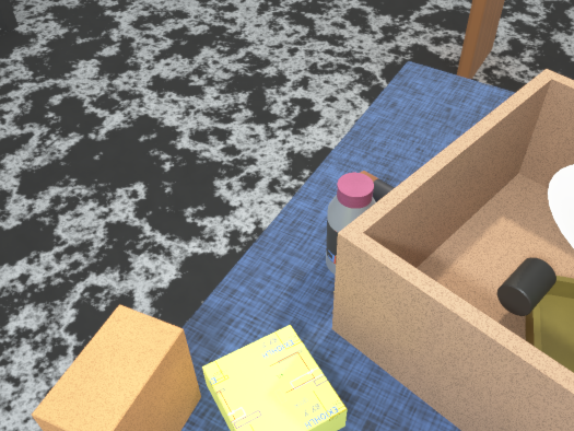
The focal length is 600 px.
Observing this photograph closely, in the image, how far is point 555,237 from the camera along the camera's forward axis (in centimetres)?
56.9

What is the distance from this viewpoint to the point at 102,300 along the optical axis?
1717mm

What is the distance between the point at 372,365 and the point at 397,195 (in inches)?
5.60

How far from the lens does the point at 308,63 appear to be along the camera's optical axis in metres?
2.578

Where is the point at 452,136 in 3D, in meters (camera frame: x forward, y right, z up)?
(0.688, 0.192, 0.092)

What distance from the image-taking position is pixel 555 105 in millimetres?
564

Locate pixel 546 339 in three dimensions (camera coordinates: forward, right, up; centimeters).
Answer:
(48.5, 21.7, -10.4)

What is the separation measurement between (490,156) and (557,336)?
168 millimetres

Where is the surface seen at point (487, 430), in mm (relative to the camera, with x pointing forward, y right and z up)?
(413, 142, -153)

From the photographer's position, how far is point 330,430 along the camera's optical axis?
43.4 cm

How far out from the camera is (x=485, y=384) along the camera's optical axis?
385 mm

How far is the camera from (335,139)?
7.259 ft

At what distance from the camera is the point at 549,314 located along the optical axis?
0.503 meters

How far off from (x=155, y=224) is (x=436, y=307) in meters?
1.624

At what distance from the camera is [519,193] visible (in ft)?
2.017

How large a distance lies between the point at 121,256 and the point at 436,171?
4.943ft
